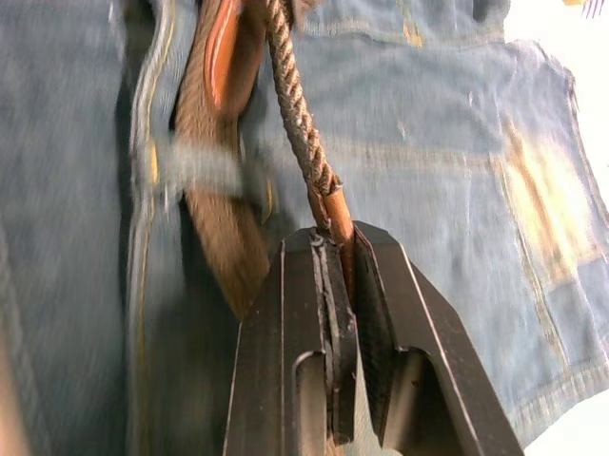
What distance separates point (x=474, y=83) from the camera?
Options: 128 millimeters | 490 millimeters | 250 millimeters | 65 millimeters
250 millimeters
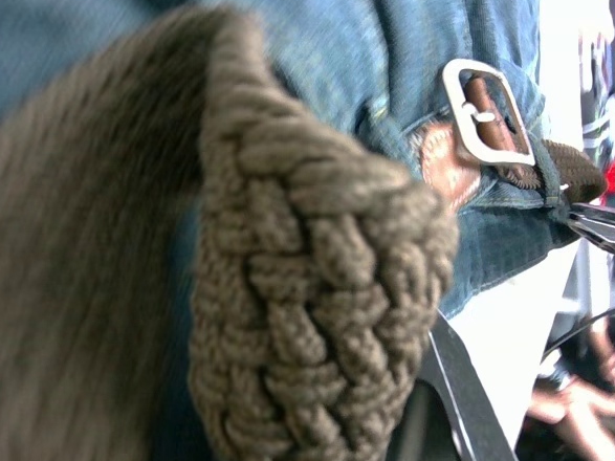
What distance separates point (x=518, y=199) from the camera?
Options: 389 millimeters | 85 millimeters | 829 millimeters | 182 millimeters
182 millimeters
